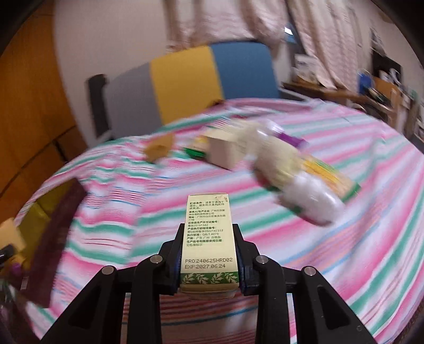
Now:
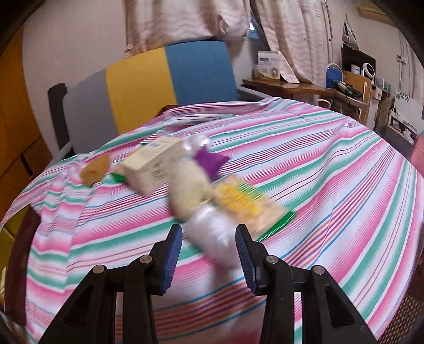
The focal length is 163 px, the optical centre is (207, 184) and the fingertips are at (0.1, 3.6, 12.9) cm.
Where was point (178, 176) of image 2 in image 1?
[275, 147]
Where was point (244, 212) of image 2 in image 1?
[327, 181]
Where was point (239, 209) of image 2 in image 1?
[323, 178]
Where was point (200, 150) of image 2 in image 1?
[277, 132]
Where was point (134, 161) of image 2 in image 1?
[219, 134]
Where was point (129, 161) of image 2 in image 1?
[213, 135]
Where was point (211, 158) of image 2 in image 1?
[290, 140]
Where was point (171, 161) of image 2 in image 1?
[250, 140]
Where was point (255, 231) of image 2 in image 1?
[339, 195]
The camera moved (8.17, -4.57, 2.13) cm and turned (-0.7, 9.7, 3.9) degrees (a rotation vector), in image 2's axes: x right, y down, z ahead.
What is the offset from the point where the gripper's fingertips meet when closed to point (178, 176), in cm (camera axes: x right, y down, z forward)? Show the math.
In image 1: (275, 147)
Lens distortion: too large to triangulate
Depth: about 18.4 cm
Right of the camera = (x - centre x) * depth / focal length = (178 - 207) * 18.4 / 163 = -3.3 cm
Down from the camera = (y - centre y) * depth / focal length = (176 - 184) * 18.4 / 163 = -0.9 cm
Offset = (right, down, depth) - fingertips = (-3.3, -0.9, 18.4) - (0.1, 3.6, 12.9) = (-3.4, -4.5, 5.5) cm
If I closed now, would that point be between the fingertips? no
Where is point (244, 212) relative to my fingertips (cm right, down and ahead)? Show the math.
In image 1: (327, 181)
Lens distortion: too large to triangulate
Depth: about 16.7 cm
Right of the camera = (x - centre x) * depth / focal length = (244 - 207) * 16.7 / 163 = 3.8 cm
Down from the camera = (y - centre y) * depth / focal length = (212 - 184) * 16.7 / 163 = 2.9 cm
Offset = (right, down, depth) - fingertips = (3.8, 2.9, 16.7) - (0.1, 3.6, 12.9) = (3.7, -0.7, 3.8) cm
If I closed now, would that point be between the fingertips? no
